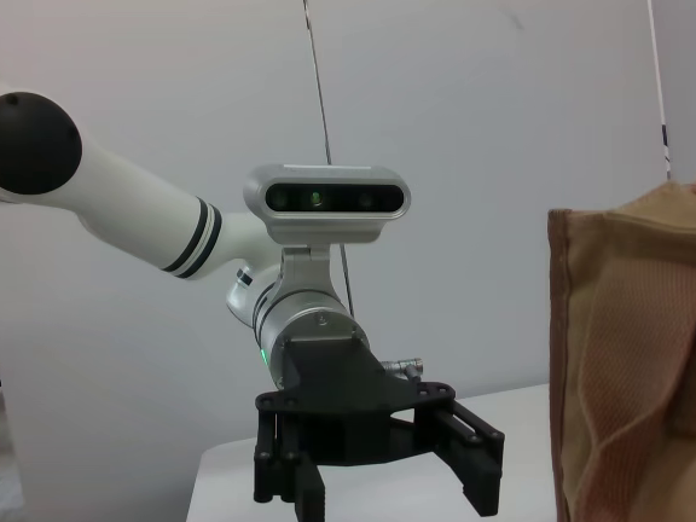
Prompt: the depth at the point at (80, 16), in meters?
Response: Around 0.801 m.

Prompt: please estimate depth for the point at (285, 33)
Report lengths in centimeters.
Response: 82.9 cm from the camera.

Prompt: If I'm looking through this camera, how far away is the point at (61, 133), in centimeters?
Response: It's roughly 43.9 cm from the lens.

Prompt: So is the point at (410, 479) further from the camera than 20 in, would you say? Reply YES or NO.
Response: YES.

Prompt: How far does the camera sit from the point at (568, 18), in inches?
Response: 34.2 in from the camera.

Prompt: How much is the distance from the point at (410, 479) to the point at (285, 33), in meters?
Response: I get 0.501 m.

